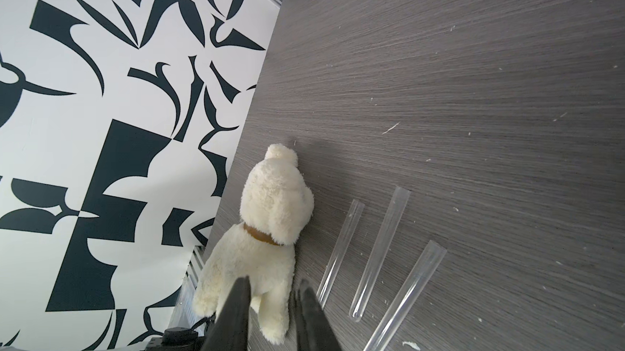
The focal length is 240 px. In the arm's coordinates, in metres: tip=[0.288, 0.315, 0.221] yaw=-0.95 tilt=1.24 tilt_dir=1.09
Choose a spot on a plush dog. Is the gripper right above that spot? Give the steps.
Plush dog: pixel (254, 249)
Going straight down, the gripper lands at: (482, 301)
Gap right in the picture ~ -0.212 m
Gap up in the picture ~ 0.058 m
Picture right, in the arm's axes = (cos(yaw), sin(yaw)) = (cos(-0.95), sin(-0.95)) = (0.582, -0.813)
Picture up, in the arm's axes = (-sin(yaw), cos(yaw)) = (0.813, 0.582)
Move = gap right * picture right + gap up * picture up = -0.212 * (0.582, -0.813) + 0.058 * (0.813, 0.582) = (-0.076, 0.206) m
Goal = tip + move = (0.288, 0.315) + (-0.076, 0.206) = (0.212, 0.521) m
Distance to move = sqrt((-0.076)**2 + 0.206**2) = 0.220 m
Lined up (within 0.02 m)? 0.220 >= 0.02, so no
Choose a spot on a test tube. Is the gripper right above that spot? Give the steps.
Test tube: pixel (401, 195)
Going straight down, the gripper lands at: (482, 301)
Gap right in the picture ~ -0.041 m
Gap up in the picture ~ 0.098 m
Picture right, in the arm's axes = (cos(yaw), sin(yaw)) = (cos(-0.95), sin(-0.95)) = (0.582, -0.813)
Picture up, in the arm's axes = (-sin(yaw), cos(yaw)) = (0.813, 0.582)
Move = gap right * picture right + gap up * picture up = -0.041 * (0.582, -0.813) + 0.098 * (0.813, 0.582) = (0.056, 0.090) m
Goal = tip + move = (0.288, 0.315) + (0.056, 0.090) = (0.344, 0.405) m
Distance to move = sqrt(0.056**2 + 0.090**2) = 0.106 m
Lined up (within 0.02 m)? 0.106 >= 0.02, so no
